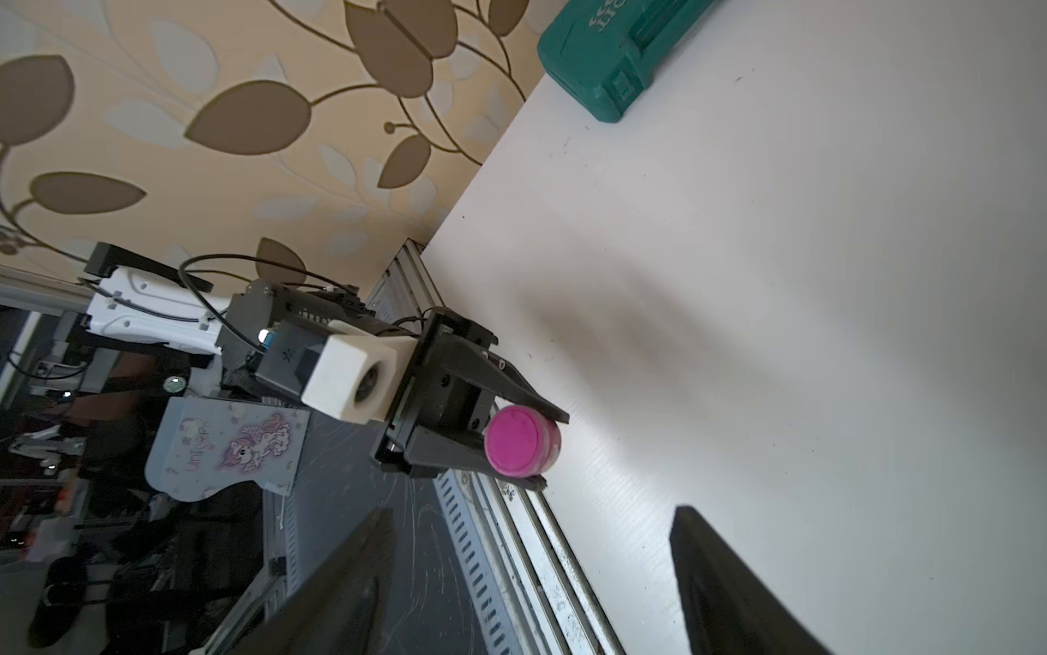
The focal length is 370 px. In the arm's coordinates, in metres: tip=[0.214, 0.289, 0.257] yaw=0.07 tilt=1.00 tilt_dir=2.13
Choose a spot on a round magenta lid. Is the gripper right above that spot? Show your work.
Round magenta lid: pixel (513, 440)
Where the gripper would land: (716, 499)
Gap right in the image ≈ -0.057 m
Gap up in the image ≈ 0.029 m
Image right, in the arm's axes = (cos(yaw), sin(yaw)) = (cos(0.07), sin(0.07)) = (0.998, 0.070)
Image up, in the arm's axes = (-sin(yaw), cos(yaw)) = (-0.070, 0.998)
Move = gap right · image right + gap up · image up = -0.057 · (0.998, 0.070) + 0.029 · (-0.070, 0.998) = (-0.059, 0.025) m
New position = tip + move = (0.214, 0.289) + (-0.059, 0.025) = (0.155, 0.314) m
Length of the move = √((-0.059)² + 0.025²) = 0.064 m
Lined up (within 0.02 m)? 0.064 ≥ 0.02, so no
